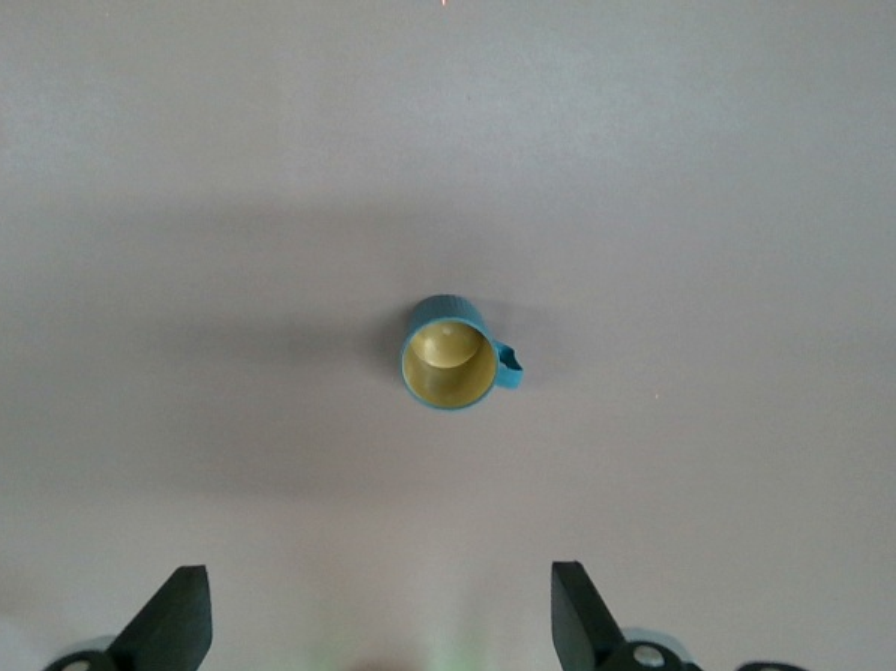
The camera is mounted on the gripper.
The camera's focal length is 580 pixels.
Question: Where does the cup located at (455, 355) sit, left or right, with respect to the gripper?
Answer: Right.

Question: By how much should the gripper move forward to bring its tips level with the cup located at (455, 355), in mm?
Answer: 409 millimeters.

